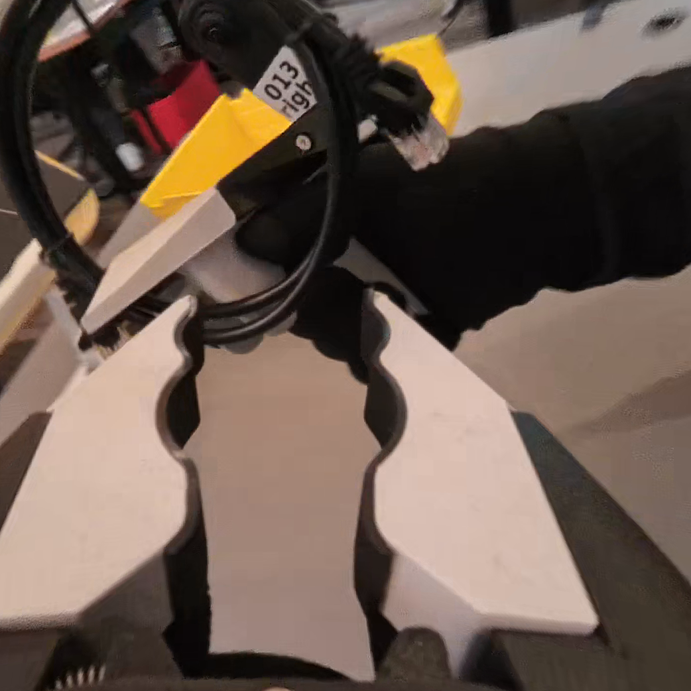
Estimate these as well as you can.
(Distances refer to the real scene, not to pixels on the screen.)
Input: Measure point (308,604) to point (340,365), straight line. No need to be exact.
Output: 19 centimetres.
Input: What distance is there between point (8,616) and point (353,153)? No need to be exact.
Output: 14 centimetres.
Input: Report the depth difference of point (340,365) with respect to point (8,616). No need to be exact.
Output: 40 centimetres.
Input: Tell me how far into the scene point (308,604) sits, measured from the camera. No need to be exact.
Output: 33 centimetres.
Input: Estimate the real-world distance between point (278,532) and point (594,421). No need to be exact.
Output: 22 centimetres.
Input: How far off is point (353,153) from whoever took this picture? No need to be exact.
Output: 16 centimetres.
Input: Looking at this photo, is point (278,532) or point (543,467) farther from where the picture was taken?
Output: Point (278,532).
Input: Camera distance of point (594,421)? No need to be exact.
Output: 35 centimetres.
